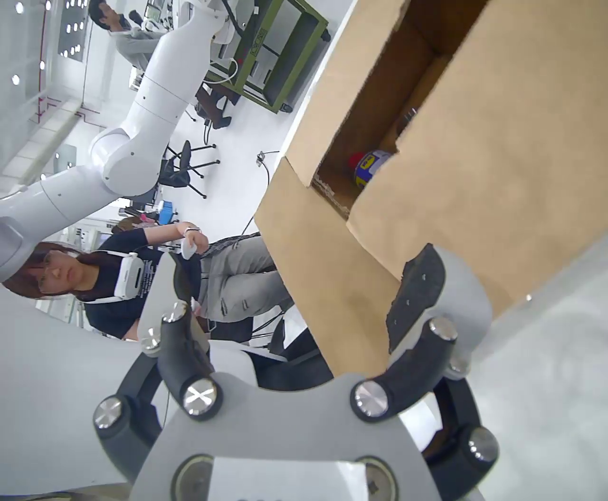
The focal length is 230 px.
Ranking the cardboard box located at (x=331, y=295) and the spray can located at (x=370, y=165) by depth, the farther comes out as the spray can.
The range offset of point (x=338, y=268) beyond point (x=514, y=110) is 11.2 cm.
The camera is separated from point (x=217, y=47) by 151.9 cm.
Along the camera's viewing axis, point (x=315, y=164) is 28.1 cm out.
When point (x=277, y=302) and point (x=479, y=124) are compared by camera distance, the farther is point (x=277, y=302).
The z-distance from the camera to point (x=207, y=298) is 98.7 cm.
